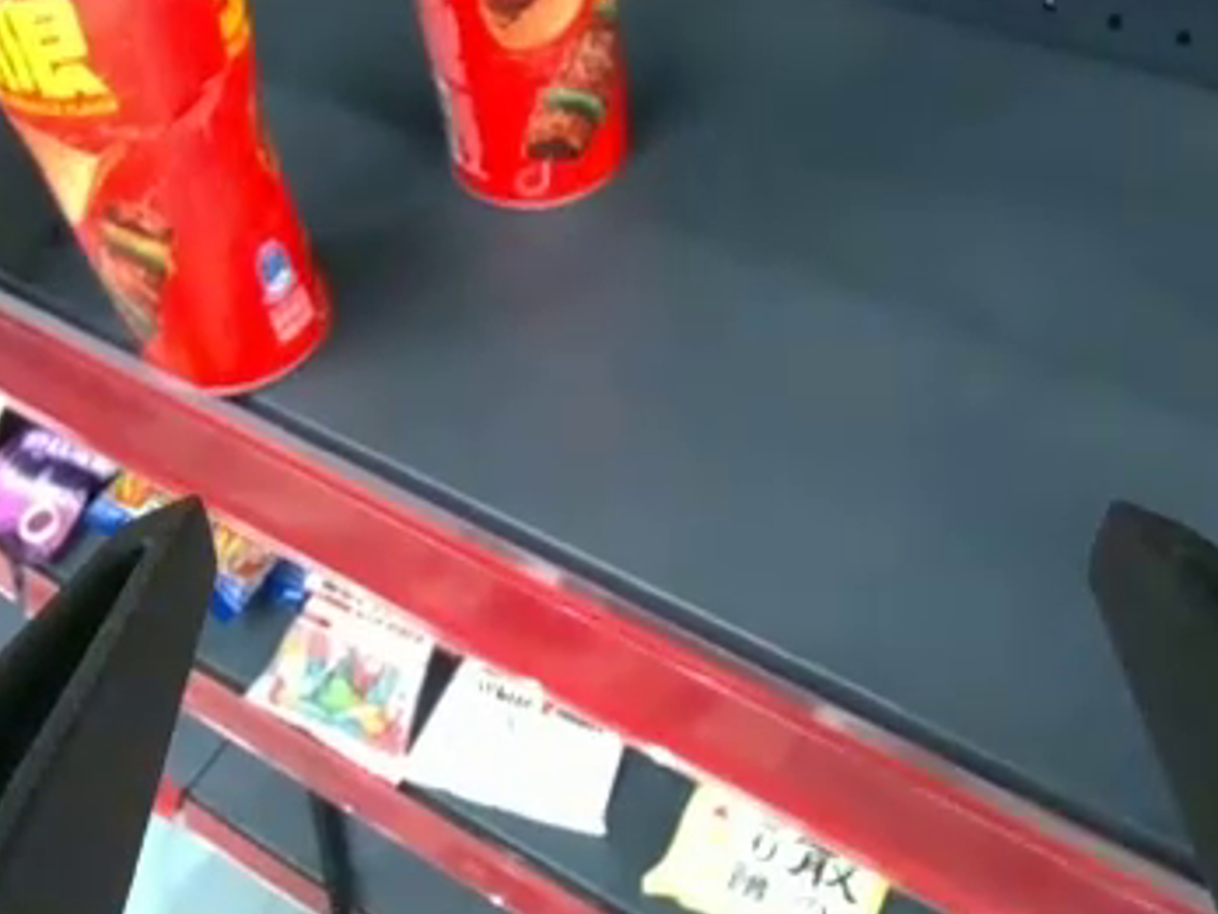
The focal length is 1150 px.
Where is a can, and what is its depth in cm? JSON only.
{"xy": [512, 1], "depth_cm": 33.4}
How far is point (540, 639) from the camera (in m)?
0.328
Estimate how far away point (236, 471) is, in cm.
37.1
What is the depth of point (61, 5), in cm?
24.9
